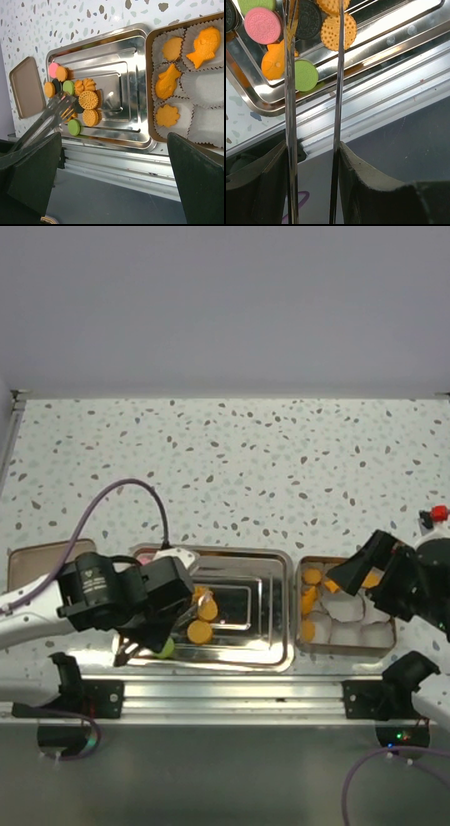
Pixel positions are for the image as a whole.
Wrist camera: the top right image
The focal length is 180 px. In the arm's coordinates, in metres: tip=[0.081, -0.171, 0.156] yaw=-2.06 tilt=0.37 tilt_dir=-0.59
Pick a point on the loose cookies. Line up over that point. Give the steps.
Loose cookies: at (263, 25)
Spot straight below the gripper: (313, 88)
Offset right in the image ≈ -0.061 m
Offset up in the image ≈ 0.084 m
Image right, in the arm's axes = (cos(yaw), sin(yaw)) = (cos(-2.06), sin(-2.06)) = (-0.470, -0.883)
Image up, in the arm's axes = (-sin(yaw), cos(yaw)) = (0.883, -0.470)
Move = offset right × image right + offset up × image up = -0.061 × (-0.470, -0.883) + 0.084 × (0.883, -0.470) = (0.103, 0.014) m
New position = tip + move = (0.081, -0.171) + (0.103, 0.014) = (0.184, -0.157) m
Distance to move = √(0.103² + 0.014²) = 0.104 m
Already lined up (within 0.02 m)? 0.104 ≥ 0.02, so no
